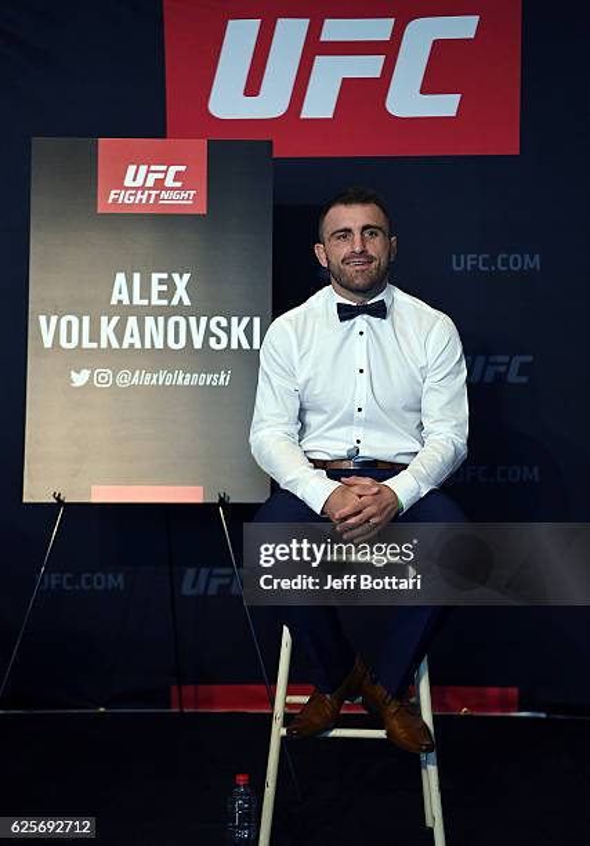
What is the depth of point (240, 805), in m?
2.664
